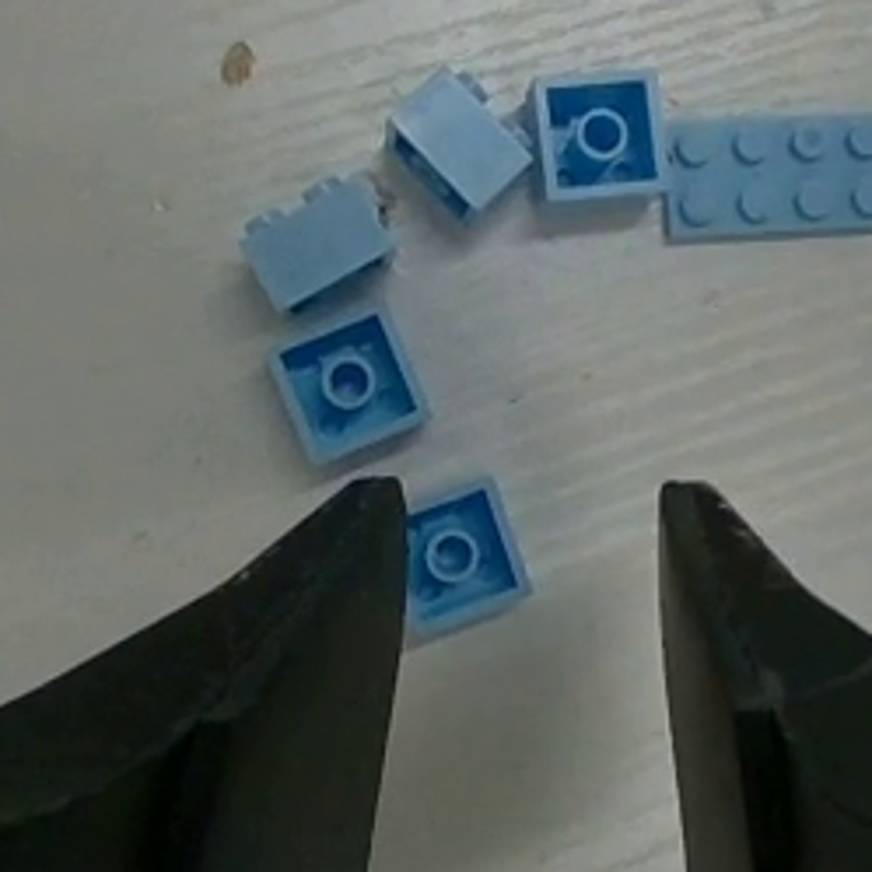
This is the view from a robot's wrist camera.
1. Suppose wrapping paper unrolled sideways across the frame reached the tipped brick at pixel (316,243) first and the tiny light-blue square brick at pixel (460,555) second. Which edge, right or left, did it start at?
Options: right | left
left
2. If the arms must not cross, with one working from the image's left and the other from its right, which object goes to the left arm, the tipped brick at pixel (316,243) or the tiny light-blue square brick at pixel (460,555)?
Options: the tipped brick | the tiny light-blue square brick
the tipped brick
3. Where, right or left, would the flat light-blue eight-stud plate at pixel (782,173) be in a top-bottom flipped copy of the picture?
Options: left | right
right
